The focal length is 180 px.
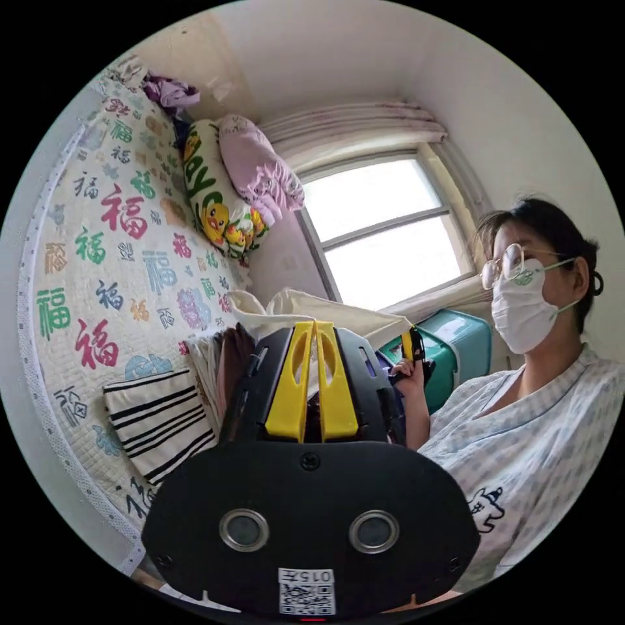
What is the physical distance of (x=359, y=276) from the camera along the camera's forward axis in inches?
63.57

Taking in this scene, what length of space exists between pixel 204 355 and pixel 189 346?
6.2 cm

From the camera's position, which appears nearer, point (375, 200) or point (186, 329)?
point (186, 329)

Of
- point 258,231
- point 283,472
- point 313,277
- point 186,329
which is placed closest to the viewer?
point 283,472

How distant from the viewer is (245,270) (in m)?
1.301

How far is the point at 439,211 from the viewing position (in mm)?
1487

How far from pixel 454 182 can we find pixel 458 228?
1.670ft

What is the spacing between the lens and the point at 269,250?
4.461 ft

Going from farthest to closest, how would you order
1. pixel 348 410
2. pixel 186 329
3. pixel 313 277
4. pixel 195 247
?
1. pixel 313 277
2. pixel 195 247
3. pixel 186 329
4. pixel 348 410

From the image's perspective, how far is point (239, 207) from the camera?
76.6cm

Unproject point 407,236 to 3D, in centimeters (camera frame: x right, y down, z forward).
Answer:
(90.0, -81.7, 155.5)

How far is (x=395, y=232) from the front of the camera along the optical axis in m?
1.555

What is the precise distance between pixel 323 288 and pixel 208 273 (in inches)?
32.52

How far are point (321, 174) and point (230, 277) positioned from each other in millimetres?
1370

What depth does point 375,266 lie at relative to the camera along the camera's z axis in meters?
1.600

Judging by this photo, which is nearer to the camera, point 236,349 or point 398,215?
point 236,349

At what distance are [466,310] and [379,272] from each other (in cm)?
83.8

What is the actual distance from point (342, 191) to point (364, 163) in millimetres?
454

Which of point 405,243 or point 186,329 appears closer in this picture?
point 186,329

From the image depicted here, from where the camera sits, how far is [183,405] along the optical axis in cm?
39.5

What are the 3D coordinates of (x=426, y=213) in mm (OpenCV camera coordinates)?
(1145, -1098, 1498)

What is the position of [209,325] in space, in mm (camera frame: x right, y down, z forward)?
(-442, 27, 686)

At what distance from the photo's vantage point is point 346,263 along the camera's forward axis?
5.270 feet
